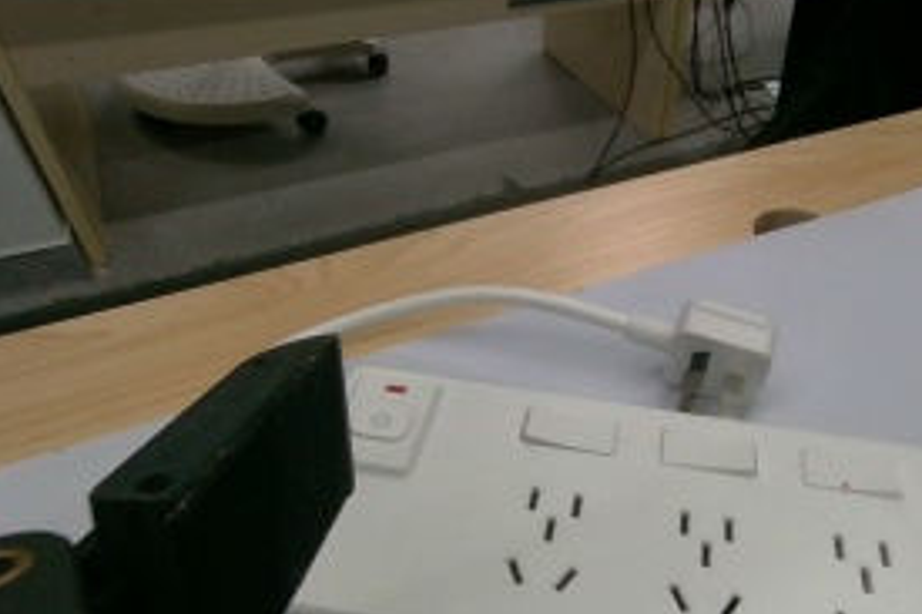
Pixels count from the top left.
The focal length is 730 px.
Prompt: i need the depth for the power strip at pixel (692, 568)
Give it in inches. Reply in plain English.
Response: 7.8 inches.

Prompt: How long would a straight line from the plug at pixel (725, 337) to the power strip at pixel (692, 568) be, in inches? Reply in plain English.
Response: It comes to 3.4 inches.

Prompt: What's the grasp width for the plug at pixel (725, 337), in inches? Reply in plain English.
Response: About 1.4 inches, judging by the image.

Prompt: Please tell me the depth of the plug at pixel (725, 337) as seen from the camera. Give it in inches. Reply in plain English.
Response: The depth is 10.0 inches.

